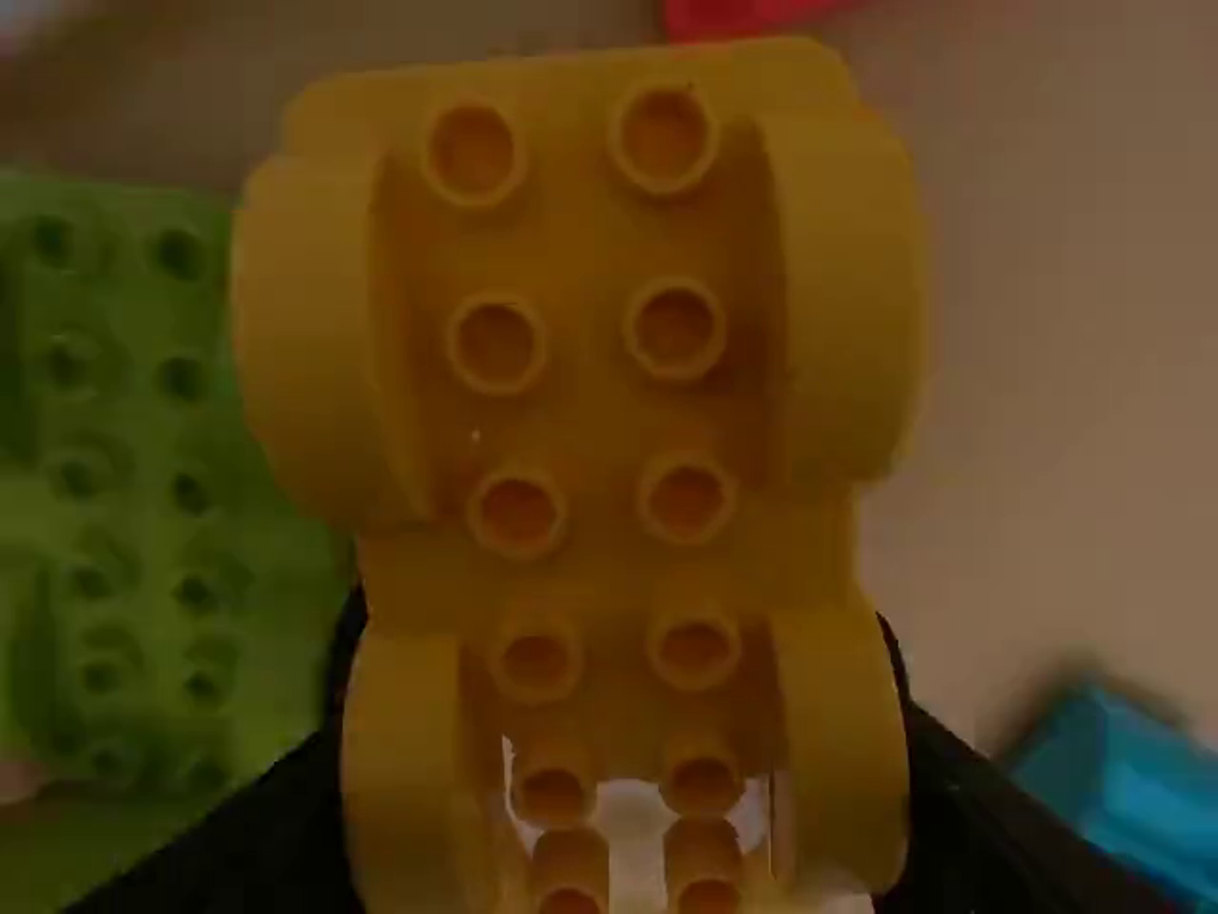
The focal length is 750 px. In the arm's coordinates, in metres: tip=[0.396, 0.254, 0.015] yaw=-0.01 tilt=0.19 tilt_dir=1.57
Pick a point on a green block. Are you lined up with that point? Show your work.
Green block: pixel (124, 476)
Spot straight below the gripper: (628, 609)
Error right in the picture ≈ -0.066 m
Error up in the picture ≈ 0.031 m
Picture right, in the arm's axes = (cos(yaw), sin(yaw)) = (cos(-0.01), sin(-0.01)) = (1.000, -0.010)
Picture up, in the arm's axes = (-sin(yaw), cos(yaw)) = (0.010, 1.000)
Move = error right · picture right + error up · picture up = -0.066 · (1.000, -0.010) + 0.031 · (0.010, 1.000) = (-0.066, 0.032) m
Goal = tip + move = (0.396, 0.254) + (-0.066, 0.032) = (0.330, 0.286) m
Length of the move = √((-0.066)² + 0.032²) = 0.073 m
Lined up (within 0.02 m)? 0.073 ≥ 0.02, so no
